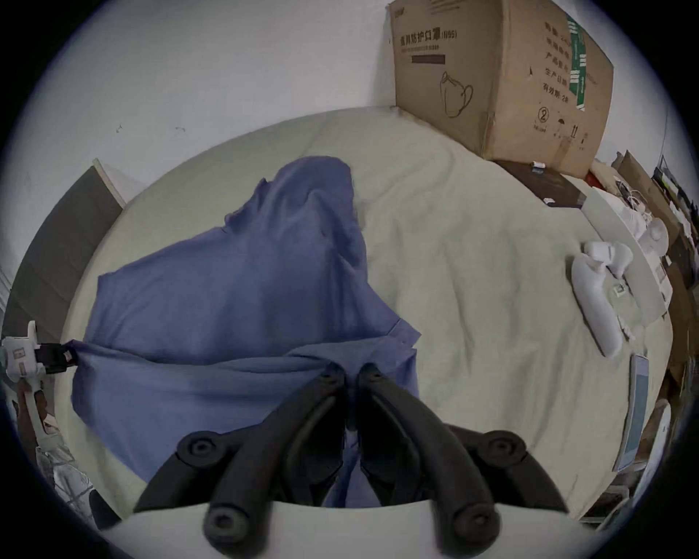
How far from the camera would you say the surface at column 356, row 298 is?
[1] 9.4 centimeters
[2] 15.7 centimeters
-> 2
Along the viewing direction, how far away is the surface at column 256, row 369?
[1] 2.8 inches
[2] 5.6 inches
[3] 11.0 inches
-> 2
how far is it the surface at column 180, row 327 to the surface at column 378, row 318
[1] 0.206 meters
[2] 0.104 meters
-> 1
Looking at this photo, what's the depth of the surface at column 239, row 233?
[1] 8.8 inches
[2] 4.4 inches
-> 1
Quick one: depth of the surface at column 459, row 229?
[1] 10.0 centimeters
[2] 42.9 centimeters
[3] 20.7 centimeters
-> 3
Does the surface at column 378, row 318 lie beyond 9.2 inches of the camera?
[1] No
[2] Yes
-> 1
